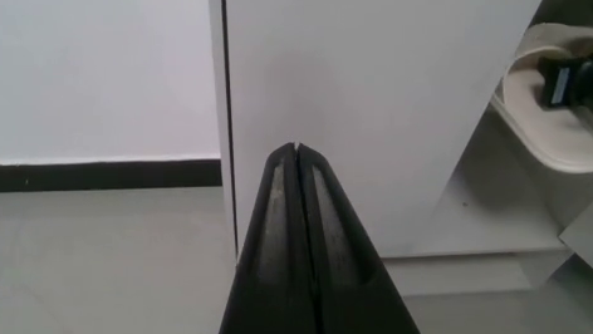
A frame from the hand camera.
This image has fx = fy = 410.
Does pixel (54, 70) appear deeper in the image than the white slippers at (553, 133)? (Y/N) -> Y
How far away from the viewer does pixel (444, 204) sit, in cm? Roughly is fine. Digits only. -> 59
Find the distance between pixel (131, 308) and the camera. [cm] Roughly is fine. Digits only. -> 58
